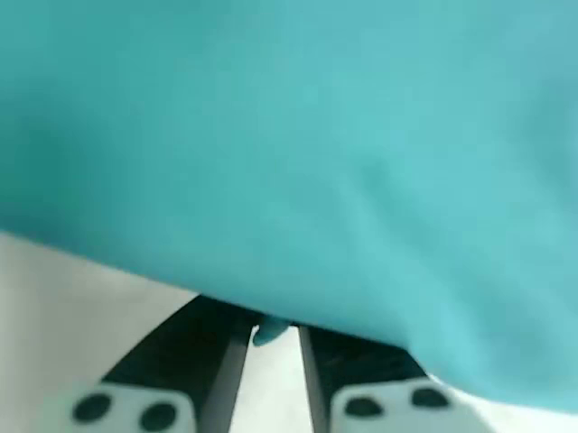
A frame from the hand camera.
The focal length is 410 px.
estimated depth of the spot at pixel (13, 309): 13.7 centimetres
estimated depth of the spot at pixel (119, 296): 13.4 centimetres
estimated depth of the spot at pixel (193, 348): 9.2 centimetres
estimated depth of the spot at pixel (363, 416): 7.1 centimetres
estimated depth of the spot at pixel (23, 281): 13.3 centimetres
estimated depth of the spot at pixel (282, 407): 14.1 centimetres
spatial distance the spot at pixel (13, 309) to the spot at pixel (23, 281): 1.2 centimetres
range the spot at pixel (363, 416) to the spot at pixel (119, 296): 9.5 centimetres
